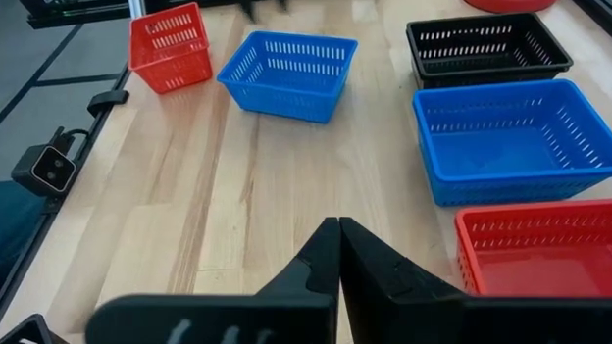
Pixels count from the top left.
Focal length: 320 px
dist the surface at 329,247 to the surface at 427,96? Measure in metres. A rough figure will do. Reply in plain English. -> Roughly 0.28 m in a straight line.
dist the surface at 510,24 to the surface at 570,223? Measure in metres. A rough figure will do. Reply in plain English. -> Roughly 0.28 m in a straight line.
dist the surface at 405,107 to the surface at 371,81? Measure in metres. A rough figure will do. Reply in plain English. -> Roughly 0.07 m in a straight line.
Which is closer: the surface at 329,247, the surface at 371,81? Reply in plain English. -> Closer: the surface at 329,247
